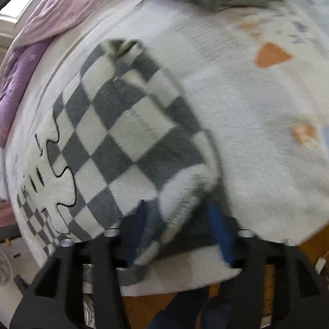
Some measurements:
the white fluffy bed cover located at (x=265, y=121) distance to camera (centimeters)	12.8
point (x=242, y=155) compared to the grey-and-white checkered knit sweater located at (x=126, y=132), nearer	point (x=242, y=155)
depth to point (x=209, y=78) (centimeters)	15.0
